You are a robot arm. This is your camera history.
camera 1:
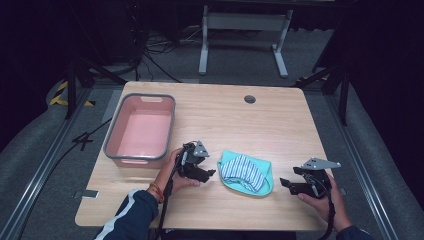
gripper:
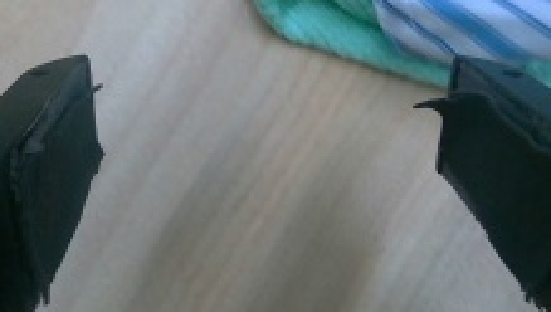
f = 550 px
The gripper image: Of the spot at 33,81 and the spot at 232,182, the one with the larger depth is the spot at 232,182.
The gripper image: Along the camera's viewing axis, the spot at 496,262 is 13.2 centimetres out.
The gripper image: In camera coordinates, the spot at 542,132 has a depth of 7.8 centimetres.
